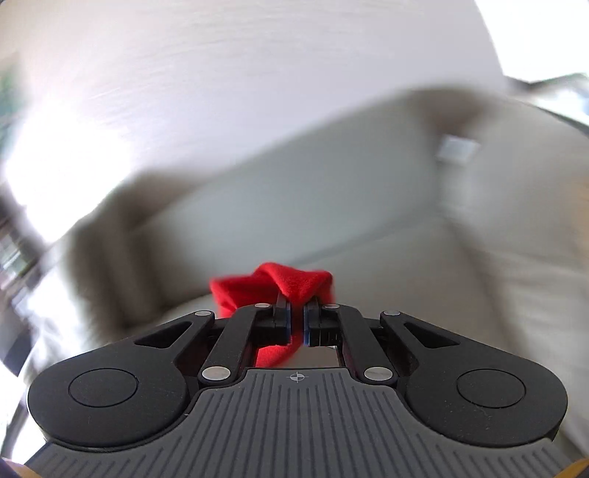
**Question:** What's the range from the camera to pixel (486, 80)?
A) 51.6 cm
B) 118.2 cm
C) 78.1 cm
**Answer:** A

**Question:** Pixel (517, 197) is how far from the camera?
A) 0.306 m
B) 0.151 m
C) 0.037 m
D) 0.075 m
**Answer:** A

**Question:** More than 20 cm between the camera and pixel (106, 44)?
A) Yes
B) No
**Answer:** A

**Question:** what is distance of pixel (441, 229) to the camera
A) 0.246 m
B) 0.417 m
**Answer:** B

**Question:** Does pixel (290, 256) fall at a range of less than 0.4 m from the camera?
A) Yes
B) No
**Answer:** B

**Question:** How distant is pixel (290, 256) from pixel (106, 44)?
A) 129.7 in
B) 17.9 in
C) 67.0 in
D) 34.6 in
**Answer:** D

